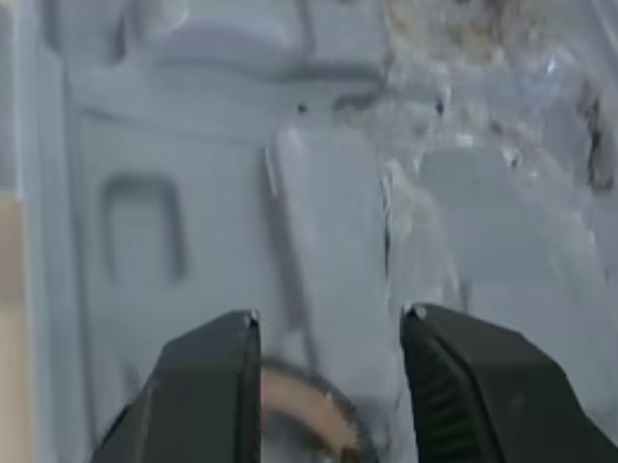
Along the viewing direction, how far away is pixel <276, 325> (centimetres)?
15.4 centimetres
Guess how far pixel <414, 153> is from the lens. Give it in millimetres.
183 millimetres
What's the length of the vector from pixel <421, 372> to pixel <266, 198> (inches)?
3.2 inches
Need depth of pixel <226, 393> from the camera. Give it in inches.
3.1 inches
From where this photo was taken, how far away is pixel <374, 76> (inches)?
7.5 inches
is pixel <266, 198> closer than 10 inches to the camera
yes
